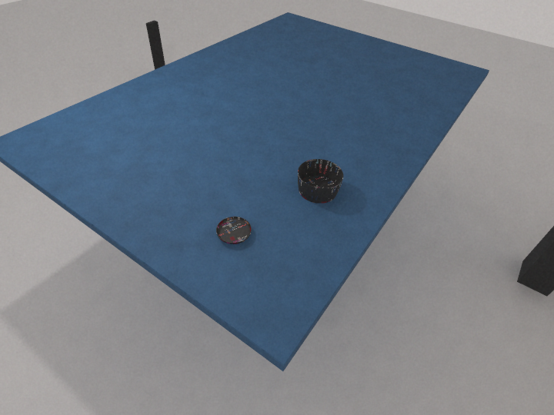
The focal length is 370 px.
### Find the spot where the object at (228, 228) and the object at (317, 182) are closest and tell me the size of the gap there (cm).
17.7 cm

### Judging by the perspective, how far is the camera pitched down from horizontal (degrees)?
45°

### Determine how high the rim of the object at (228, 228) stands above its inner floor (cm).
1.1 cm

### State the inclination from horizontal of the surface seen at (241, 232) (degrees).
0°

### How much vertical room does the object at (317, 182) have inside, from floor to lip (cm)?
5.6 cm

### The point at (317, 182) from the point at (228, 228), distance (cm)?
29.9 cm

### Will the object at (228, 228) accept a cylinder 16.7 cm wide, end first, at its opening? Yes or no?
No

